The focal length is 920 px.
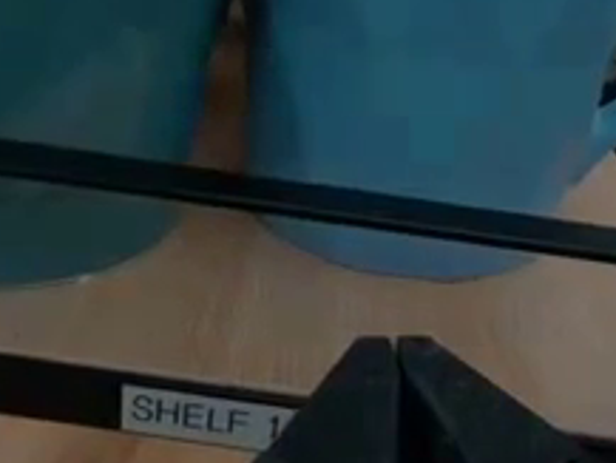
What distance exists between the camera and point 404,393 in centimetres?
9.2

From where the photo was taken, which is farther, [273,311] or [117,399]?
[273,311]

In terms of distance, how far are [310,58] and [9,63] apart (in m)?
0.058

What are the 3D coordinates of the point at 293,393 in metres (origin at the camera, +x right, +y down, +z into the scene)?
(-0.002, 0.027, 0.152)

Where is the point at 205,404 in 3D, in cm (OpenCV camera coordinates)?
(-1.7, 2.8, 15.0)

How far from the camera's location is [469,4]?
0.165m

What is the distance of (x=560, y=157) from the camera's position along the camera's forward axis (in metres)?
0.191

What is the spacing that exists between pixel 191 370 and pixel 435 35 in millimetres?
75

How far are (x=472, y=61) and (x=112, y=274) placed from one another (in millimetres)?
79

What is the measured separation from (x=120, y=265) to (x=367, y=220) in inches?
2.40

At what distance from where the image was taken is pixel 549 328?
17.5cm

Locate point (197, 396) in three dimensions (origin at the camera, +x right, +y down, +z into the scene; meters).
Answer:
(-0.018, 0.027, 0.150)

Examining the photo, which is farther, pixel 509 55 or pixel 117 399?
pixel 509 55

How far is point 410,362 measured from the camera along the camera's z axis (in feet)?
0.319

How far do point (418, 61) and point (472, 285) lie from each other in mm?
47

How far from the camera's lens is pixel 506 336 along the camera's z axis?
17.2 cm

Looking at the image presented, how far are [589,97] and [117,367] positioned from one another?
0.108 metres

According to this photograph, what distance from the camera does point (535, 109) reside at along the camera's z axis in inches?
7.05

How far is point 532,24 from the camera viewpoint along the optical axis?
0.169 m

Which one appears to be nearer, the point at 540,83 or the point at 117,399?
the point at 117,399

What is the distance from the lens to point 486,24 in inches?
6.59
